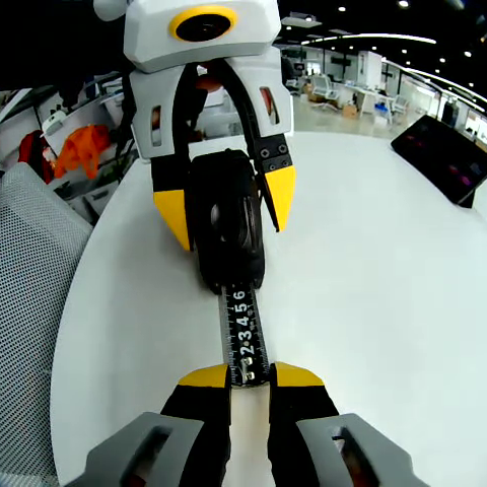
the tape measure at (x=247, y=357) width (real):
2 centimeters.
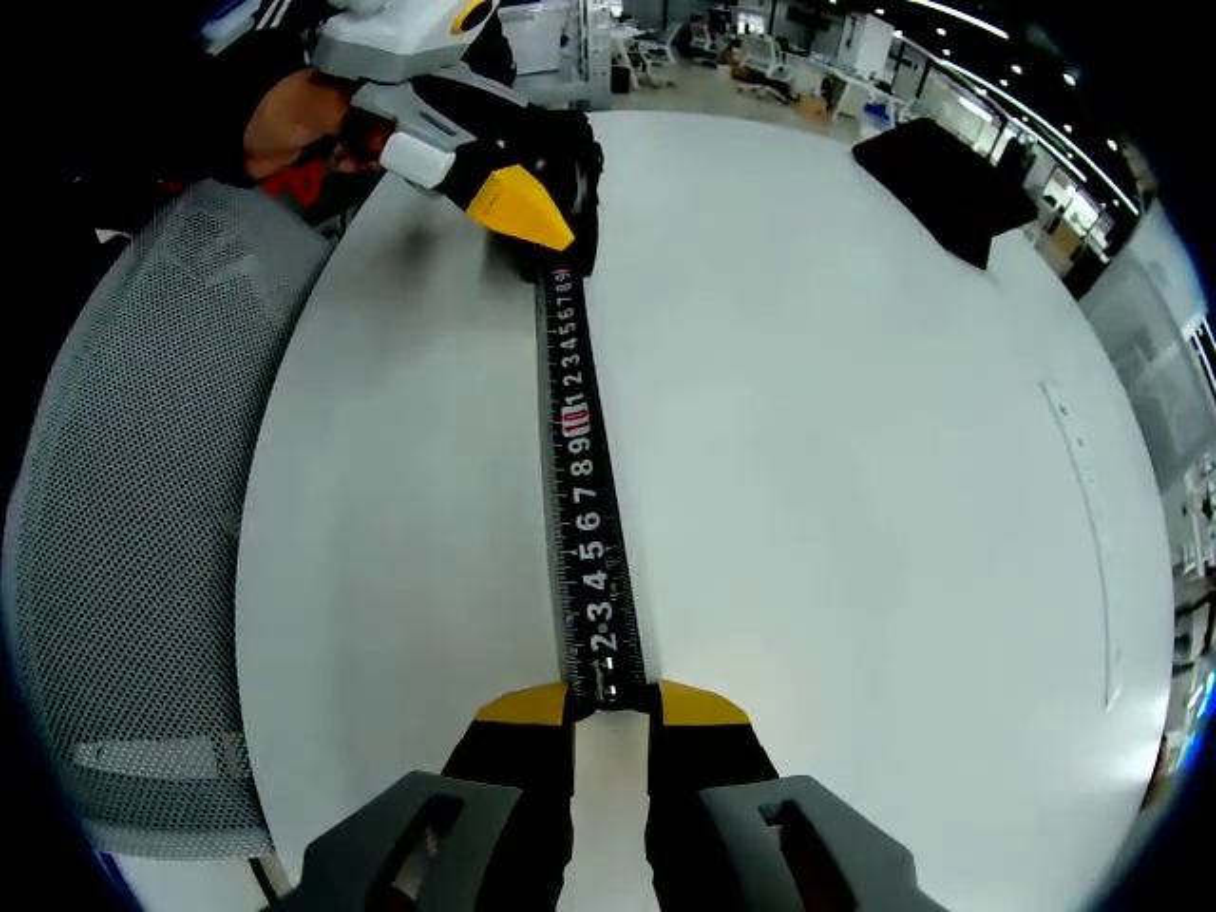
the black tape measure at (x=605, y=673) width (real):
2 centimeters.
